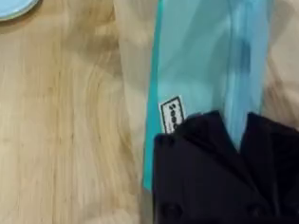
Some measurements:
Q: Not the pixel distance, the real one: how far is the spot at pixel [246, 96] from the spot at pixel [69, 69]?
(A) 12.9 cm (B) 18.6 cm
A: B
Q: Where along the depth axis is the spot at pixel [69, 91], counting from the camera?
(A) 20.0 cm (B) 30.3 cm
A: B
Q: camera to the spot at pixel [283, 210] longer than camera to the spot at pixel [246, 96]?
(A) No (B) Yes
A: A
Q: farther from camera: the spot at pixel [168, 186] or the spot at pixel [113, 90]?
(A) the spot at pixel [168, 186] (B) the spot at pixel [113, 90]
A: B
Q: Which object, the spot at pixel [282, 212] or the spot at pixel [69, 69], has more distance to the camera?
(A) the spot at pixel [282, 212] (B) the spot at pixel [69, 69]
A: B
